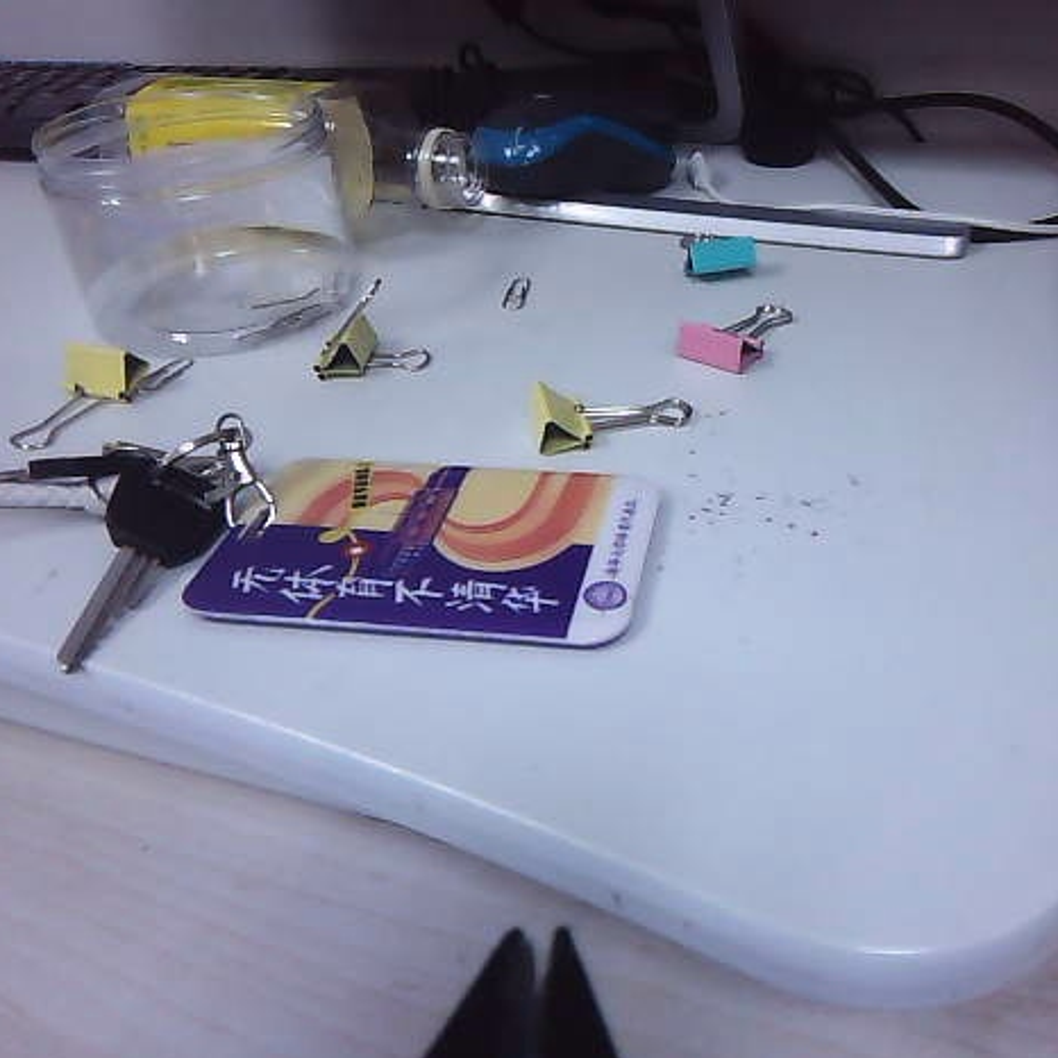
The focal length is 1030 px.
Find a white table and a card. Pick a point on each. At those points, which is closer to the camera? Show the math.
White table: at (879, 682), depth ≈ 22.7 cm
Card: at (423, 582), depth ≈ 25.3 cm
Comparison: 22.7 < 25.3
Closer to the camera: white table
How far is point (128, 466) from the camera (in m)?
0.280
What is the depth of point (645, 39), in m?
0.544
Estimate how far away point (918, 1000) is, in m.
0.181
